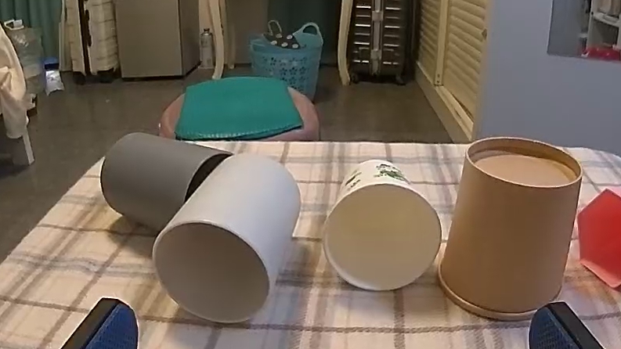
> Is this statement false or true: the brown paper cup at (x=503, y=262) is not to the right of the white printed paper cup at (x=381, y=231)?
False.
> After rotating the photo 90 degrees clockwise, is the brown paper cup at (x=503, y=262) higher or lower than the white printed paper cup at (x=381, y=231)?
Lower.
